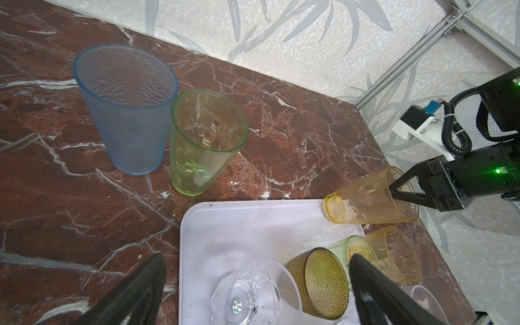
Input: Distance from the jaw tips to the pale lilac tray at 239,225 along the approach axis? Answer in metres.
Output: approx. 0.159 metres
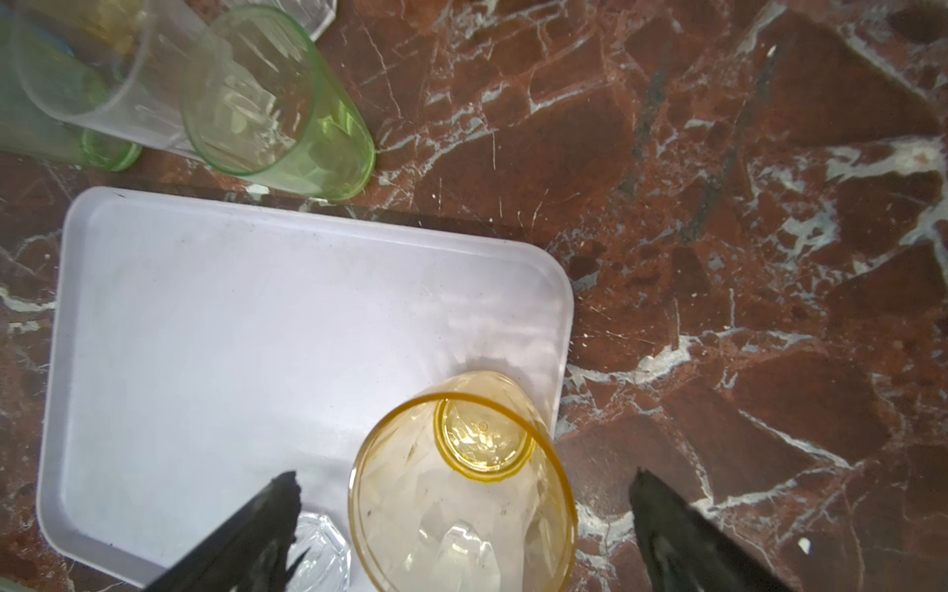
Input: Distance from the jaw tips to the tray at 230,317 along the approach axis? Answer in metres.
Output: approx. 0.149 metres
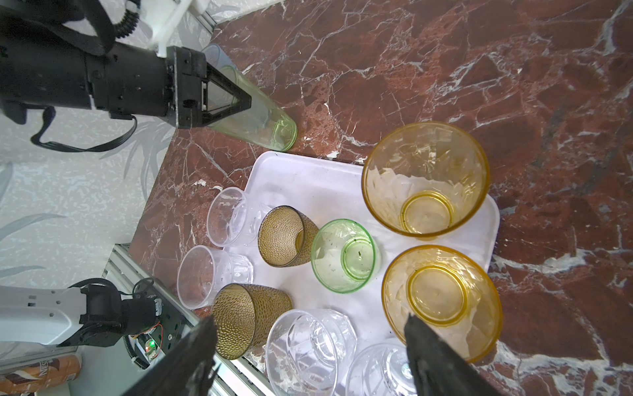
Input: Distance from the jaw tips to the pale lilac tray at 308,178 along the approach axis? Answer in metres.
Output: approx. 0.295 metres
